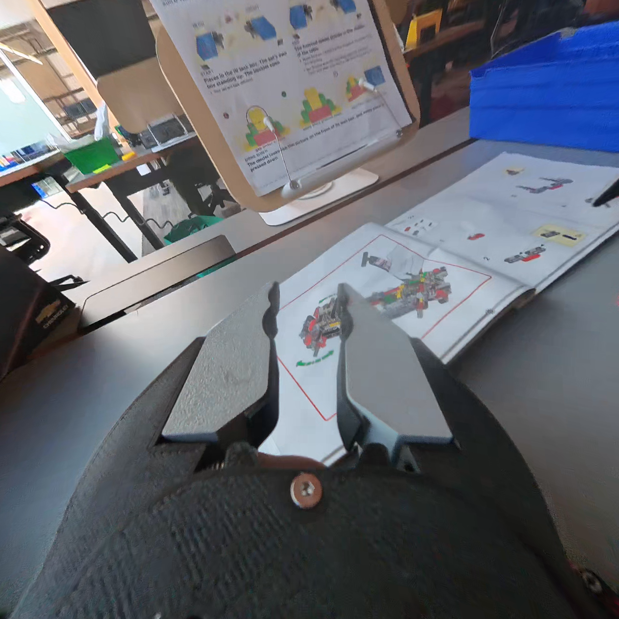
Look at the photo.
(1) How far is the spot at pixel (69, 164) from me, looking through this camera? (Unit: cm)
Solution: ~139.5 centimeters.
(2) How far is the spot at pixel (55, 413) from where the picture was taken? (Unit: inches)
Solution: ~10.8 inches.
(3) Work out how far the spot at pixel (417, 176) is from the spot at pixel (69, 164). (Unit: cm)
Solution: ~184.1 centimeters.
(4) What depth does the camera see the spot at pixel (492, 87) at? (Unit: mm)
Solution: ~420 millimeters.
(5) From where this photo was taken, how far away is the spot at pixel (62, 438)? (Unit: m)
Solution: ~0.250 meters.
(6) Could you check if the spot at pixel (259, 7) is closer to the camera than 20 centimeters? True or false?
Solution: False.
